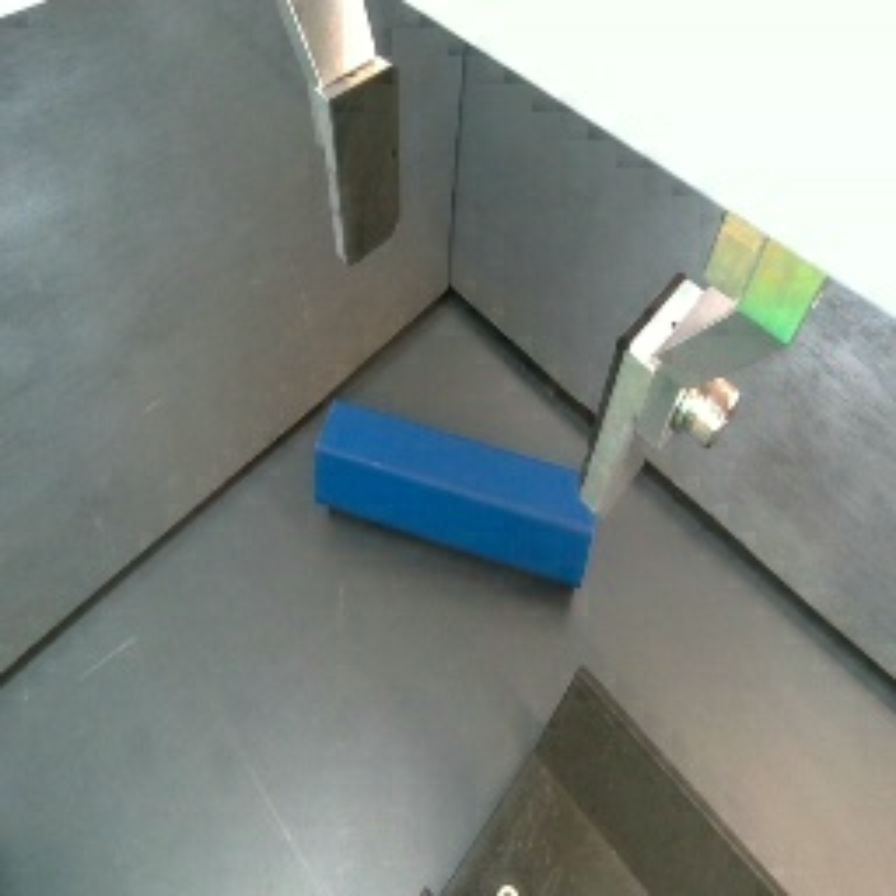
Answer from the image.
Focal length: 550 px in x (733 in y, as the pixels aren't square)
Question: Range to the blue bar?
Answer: roughly 28.2 centimetres

